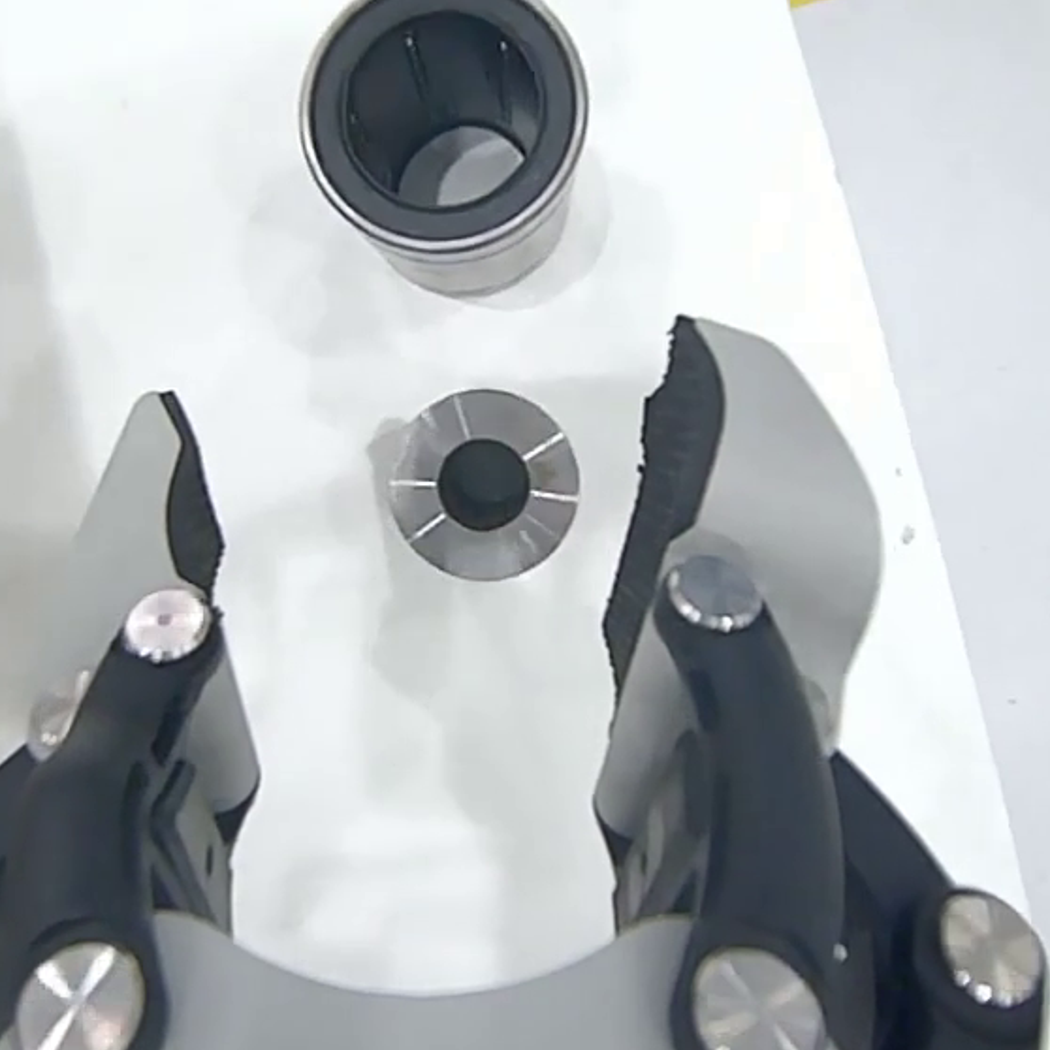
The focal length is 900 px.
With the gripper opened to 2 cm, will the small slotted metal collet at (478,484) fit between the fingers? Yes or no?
No
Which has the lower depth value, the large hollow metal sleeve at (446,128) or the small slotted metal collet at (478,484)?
The small slotted metal collet
